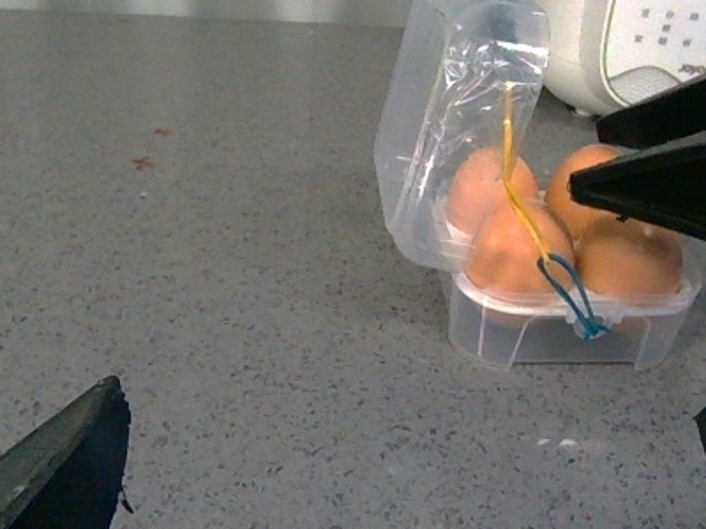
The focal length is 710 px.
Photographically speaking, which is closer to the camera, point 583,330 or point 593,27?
point 583,330

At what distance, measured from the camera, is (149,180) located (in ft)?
1.34

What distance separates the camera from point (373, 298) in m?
0.32

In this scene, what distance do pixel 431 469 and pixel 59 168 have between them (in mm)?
299

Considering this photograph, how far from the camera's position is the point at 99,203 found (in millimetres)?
380

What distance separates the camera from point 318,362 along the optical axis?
27.6 cm

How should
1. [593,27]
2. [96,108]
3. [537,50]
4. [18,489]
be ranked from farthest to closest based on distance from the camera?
[96,108] > [593,27] > [537,50] > [18,489]

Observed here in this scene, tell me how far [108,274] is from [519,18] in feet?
0.71

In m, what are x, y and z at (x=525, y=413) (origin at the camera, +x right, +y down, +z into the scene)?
(0.063, 0.054, 0.257)

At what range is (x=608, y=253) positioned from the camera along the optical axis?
0.856 feet

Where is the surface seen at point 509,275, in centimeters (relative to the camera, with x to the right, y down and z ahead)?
(5.7, 0.4, 25.5)

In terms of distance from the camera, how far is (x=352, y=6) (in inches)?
27.73

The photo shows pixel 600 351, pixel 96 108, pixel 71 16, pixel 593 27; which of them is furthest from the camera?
pixel 71 16

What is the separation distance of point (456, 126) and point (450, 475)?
0.11 m

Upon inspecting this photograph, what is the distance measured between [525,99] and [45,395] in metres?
0.19

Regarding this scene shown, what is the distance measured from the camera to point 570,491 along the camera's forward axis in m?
0.23

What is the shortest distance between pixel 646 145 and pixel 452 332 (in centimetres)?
11.1

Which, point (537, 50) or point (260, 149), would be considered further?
point (260, 149)

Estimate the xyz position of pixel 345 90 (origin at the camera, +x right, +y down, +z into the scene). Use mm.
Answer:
(-6, -139, 562)

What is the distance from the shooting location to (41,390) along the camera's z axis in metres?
0.26

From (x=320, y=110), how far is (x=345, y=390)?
30.1 centimetres

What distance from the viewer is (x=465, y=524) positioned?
0.707 ft
